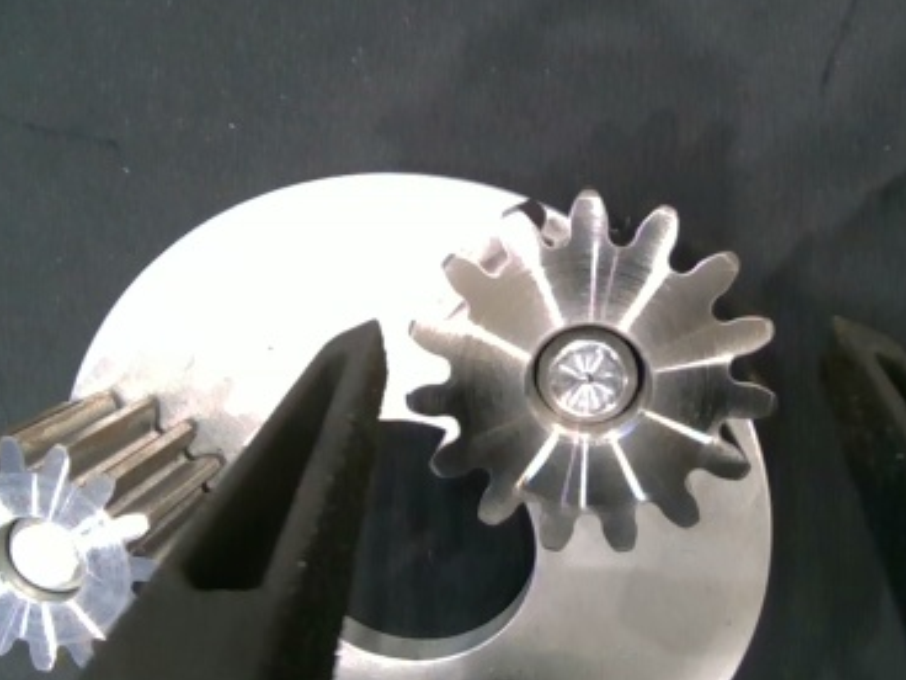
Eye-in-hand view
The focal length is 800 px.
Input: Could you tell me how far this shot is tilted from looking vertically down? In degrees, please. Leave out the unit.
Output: 16
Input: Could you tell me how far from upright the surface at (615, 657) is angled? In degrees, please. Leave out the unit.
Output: 86
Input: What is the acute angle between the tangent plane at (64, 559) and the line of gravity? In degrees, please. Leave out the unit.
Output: 83
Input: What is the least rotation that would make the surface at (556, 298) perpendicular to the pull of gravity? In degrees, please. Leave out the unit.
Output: 15
